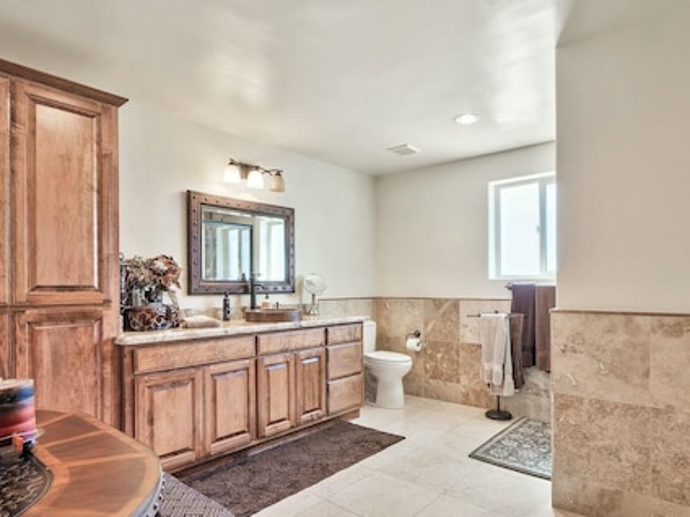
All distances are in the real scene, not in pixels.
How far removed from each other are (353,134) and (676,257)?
237cm

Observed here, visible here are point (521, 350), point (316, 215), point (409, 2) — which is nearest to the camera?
point (409, 2)

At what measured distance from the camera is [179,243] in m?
3.14

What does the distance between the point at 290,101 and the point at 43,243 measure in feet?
5.37

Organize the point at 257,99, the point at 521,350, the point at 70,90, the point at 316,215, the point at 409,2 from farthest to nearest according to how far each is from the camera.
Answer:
the point at 316,215, the point at 521,350, the point at 257,99, the point at 70,90, the point at 409,2

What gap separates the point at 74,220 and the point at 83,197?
0.13 meters

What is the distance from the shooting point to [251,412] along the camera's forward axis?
9.11 ft

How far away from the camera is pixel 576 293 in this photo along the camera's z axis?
6.88 ft

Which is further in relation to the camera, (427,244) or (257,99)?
(427,244)

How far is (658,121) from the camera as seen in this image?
1927 mm

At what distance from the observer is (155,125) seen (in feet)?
10.0

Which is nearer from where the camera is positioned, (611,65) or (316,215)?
(611,65)

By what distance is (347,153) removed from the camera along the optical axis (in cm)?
400

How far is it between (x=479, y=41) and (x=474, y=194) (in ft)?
6.48

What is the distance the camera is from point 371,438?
307cm

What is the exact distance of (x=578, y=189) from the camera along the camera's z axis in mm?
2111

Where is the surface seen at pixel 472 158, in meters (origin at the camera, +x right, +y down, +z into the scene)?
(1.22, -0.93, 4.06)

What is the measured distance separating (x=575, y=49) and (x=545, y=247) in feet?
5.89

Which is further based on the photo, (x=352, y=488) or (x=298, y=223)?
(x=298, y=223)

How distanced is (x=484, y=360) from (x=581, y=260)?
1.60m

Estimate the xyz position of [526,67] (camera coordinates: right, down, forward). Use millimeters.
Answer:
(1019, -1056, 2419)

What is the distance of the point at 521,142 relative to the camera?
3611 millimetres

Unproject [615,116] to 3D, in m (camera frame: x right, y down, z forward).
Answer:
(1.30, -0.67, 2.03)
